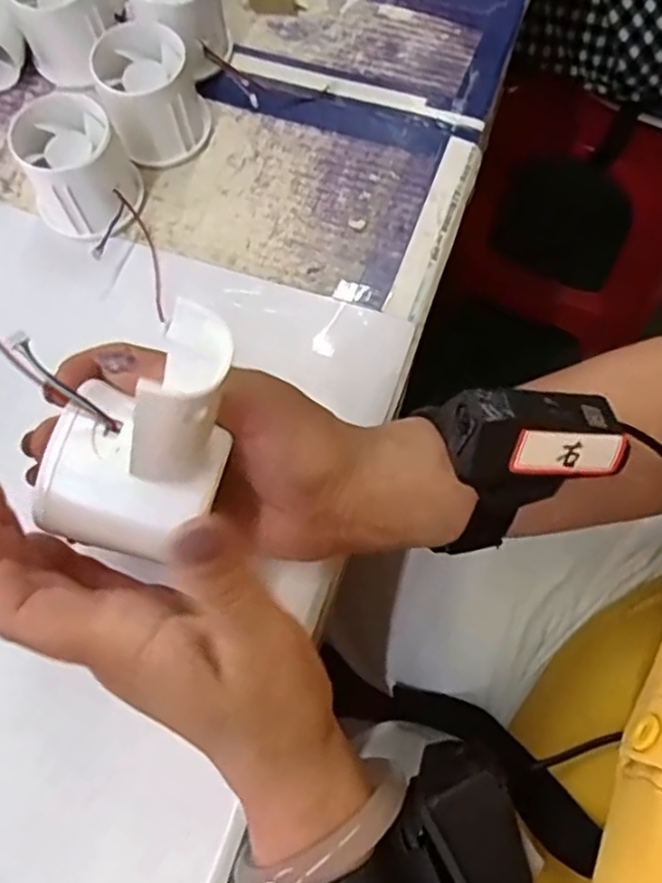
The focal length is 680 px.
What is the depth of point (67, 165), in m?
0.34
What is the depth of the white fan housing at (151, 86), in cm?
37.9
